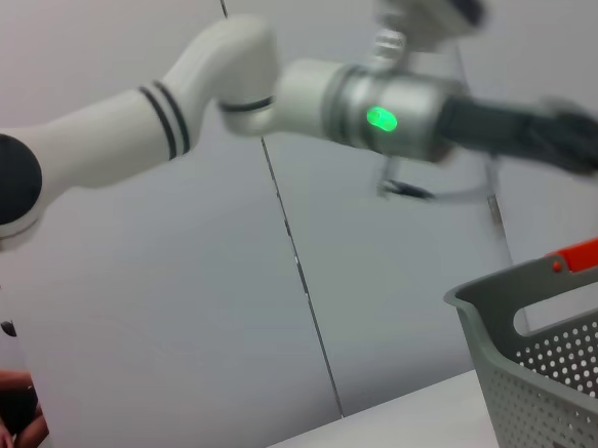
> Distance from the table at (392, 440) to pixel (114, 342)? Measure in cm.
41.4 cm
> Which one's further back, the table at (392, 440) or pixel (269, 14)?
pixel (269, 14)
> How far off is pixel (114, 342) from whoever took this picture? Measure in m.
0.890 m
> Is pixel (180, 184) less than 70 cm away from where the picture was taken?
no
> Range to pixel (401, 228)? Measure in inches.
35.0 in
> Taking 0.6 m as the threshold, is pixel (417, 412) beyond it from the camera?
yes
